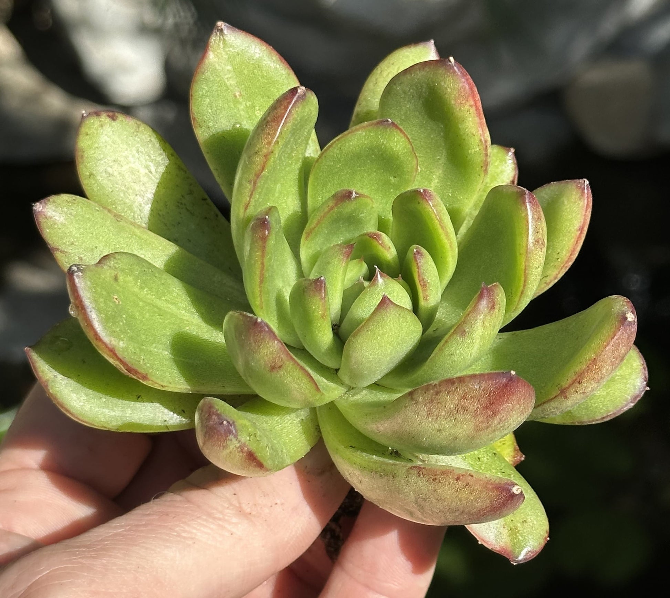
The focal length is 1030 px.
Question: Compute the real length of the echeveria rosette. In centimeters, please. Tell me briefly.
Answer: The estimate for the length of the echeveria rosette is 10.5 centimetres.

